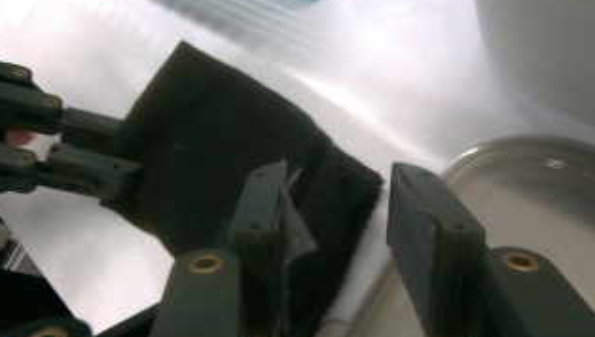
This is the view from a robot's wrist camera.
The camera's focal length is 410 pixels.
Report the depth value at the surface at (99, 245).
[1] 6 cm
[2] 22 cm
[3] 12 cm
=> 2
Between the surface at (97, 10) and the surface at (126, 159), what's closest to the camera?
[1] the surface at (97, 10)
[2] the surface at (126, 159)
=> 2
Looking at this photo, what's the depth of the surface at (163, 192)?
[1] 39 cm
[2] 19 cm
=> 2
